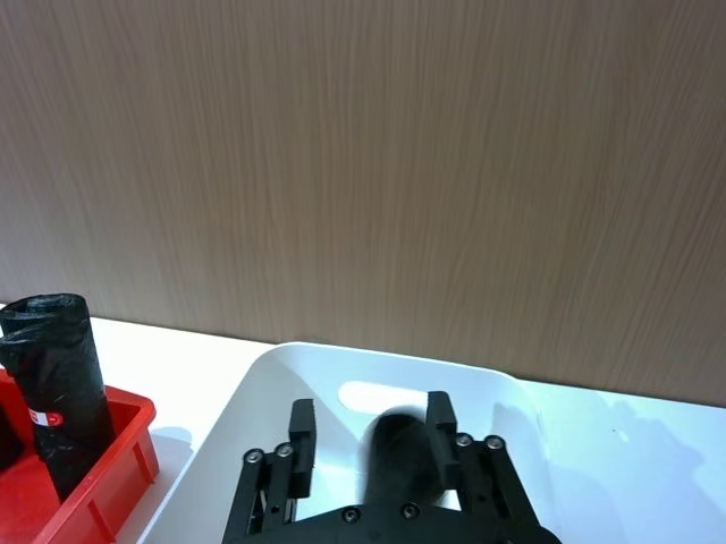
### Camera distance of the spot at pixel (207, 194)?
It's 0.425 meters away.

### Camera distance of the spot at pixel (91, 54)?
It's 0.377 meters away.

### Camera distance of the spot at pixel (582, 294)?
It's 0.401 meters away.

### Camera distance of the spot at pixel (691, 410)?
It's 0.428 meters away.

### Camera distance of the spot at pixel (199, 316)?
It's 0.510 meters away.

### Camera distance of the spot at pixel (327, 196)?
It's 0.403 meters away.

